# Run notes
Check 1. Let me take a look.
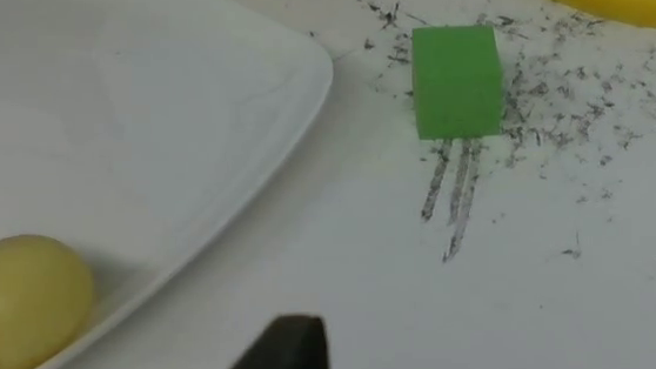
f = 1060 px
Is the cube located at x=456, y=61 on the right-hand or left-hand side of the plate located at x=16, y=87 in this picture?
Right.
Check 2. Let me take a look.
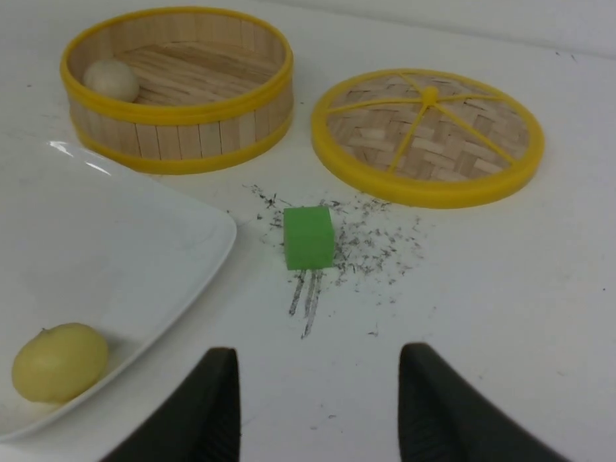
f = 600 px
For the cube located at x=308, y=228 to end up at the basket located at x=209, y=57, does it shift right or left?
Left.
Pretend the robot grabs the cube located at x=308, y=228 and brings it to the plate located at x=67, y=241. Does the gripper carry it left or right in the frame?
Left.
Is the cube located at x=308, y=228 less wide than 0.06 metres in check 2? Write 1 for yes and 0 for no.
1
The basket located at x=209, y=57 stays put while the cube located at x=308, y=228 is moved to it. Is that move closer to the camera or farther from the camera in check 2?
Farther.
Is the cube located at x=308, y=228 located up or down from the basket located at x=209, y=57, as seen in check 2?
Down.
